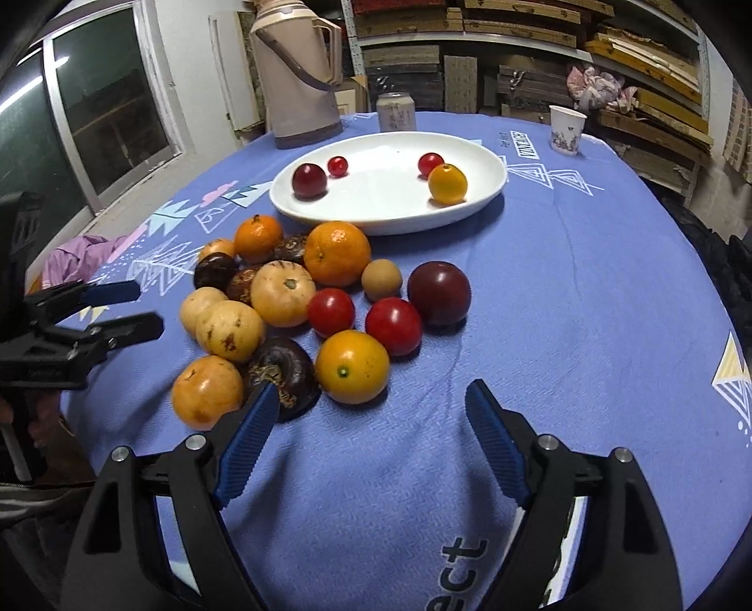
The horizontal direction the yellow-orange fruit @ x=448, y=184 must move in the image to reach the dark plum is left.
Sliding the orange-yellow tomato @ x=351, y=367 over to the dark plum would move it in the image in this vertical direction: up.
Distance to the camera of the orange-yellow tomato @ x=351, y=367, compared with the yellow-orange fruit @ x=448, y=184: closer.
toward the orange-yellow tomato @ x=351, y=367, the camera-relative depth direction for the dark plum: closer
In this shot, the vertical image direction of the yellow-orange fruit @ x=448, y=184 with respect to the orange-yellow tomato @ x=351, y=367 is up.
